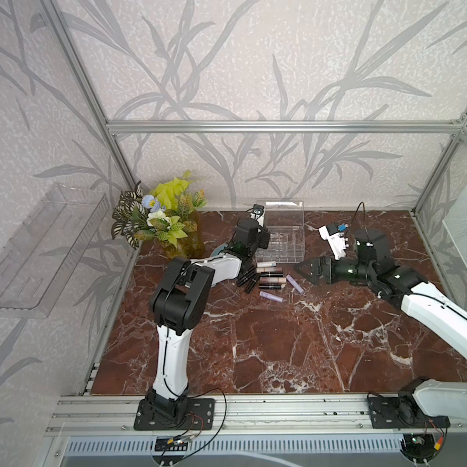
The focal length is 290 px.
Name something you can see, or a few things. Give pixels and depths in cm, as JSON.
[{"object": "artificial plant in vase", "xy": [165, 216], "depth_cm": 89.2}]
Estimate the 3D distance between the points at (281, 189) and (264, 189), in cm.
6.9
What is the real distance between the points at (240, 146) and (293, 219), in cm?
36.7
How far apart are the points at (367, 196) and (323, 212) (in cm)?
19.9
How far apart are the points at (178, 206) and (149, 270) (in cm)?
28.2
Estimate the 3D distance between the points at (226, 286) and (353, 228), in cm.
56.3
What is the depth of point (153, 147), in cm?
104.2
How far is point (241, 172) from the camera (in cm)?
113.3
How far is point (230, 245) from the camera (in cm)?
84.1
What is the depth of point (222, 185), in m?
1.180
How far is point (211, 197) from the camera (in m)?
1.226
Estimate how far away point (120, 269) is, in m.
1.094
